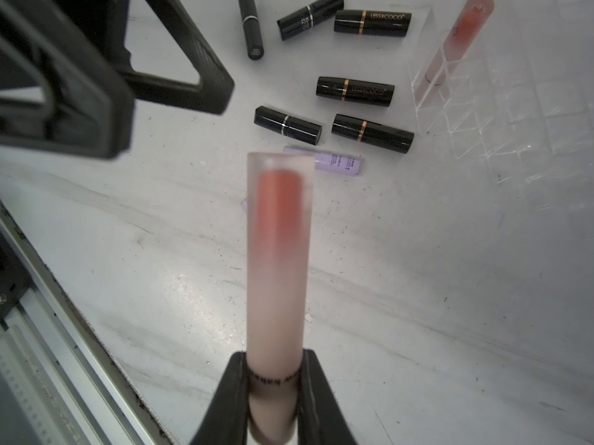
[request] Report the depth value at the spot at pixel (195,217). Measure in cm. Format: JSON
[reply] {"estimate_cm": 28.2}
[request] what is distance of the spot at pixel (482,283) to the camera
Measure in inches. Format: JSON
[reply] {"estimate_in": 9.8}
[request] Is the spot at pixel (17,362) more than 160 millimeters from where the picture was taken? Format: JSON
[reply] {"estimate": true}
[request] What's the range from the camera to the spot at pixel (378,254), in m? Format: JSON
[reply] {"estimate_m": 0.259}
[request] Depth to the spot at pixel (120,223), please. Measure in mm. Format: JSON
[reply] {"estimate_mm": 289}
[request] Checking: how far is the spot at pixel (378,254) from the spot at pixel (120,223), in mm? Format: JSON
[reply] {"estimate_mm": 304}
